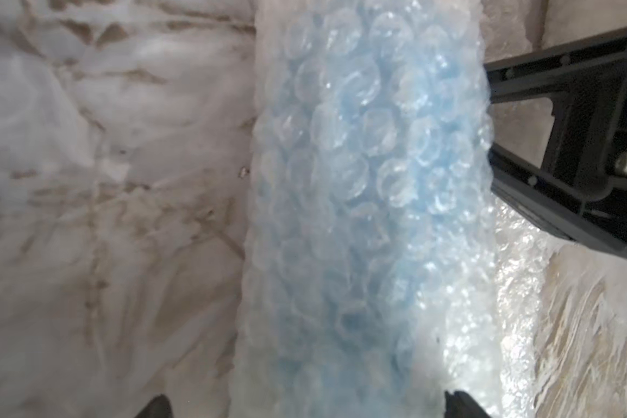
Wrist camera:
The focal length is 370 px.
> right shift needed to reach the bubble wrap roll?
yes
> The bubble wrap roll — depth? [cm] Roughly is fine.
The depth is 9 centimetres.
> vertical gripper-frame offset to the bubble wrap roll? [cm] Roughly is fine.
Target offset 2 centimetres up.
